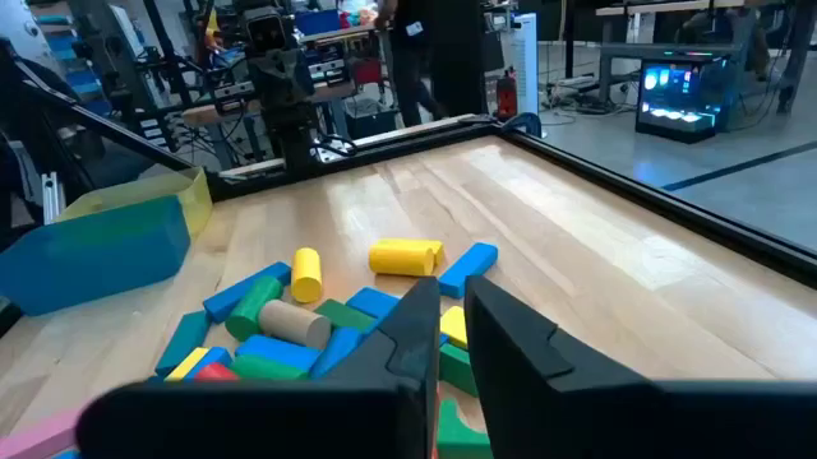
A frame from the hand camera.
If the long blue block at (347, 337) were reflected across the gripper in the camera view, which side of the gripper would it end up on, left or right?
=> right
If I rotate the picture 270 degrees clockwise, is the gripper above or below the long blue block at (347, 337)?
=> above
